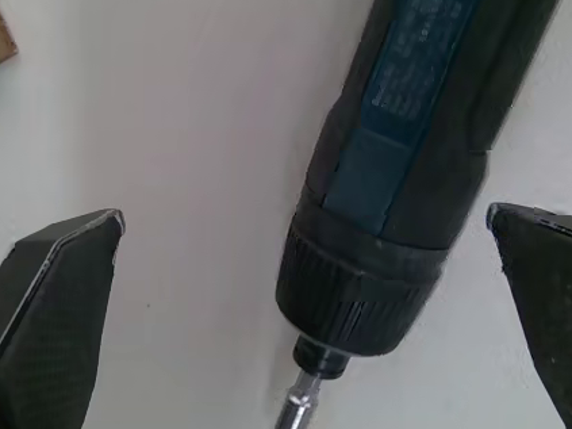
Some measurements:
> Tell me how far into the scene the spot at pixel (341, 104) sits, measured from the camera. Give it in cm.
11.5 cm
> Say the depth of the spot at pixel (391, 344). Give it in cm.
12.5 cm
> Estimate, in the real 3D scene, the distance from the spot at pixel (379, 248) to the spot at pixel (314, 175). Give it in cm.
2.2 cm
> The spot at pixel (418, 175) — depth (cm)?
10.7 cm
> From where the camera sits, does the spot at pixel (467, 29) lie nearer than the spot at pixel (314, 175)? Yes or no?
Yes
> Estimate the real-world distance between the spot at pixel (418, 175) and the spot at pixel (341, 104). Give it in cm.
2.3 cm
